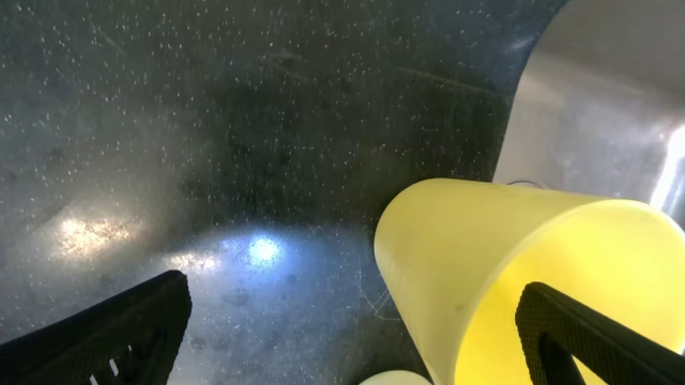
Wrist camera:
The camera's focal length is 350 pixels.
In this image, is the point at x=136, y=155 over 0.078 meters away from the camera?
Yes.
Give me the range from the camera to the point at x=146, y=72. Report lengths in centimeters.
The point at x=146, y=72 sits about 11.7 centimeters away.
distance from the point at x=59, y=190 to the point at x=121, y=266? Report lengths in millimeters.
Roughly 34 millimeters.
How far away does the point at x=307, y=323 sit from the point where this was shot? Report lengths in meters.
About 0.158 meters from the camera.
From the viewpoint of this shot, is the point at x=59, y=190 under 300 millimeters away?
Yes.
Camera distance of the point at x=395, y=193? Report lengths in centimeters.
The camera is 15.6 centimeters from the point at x=395, y=193.
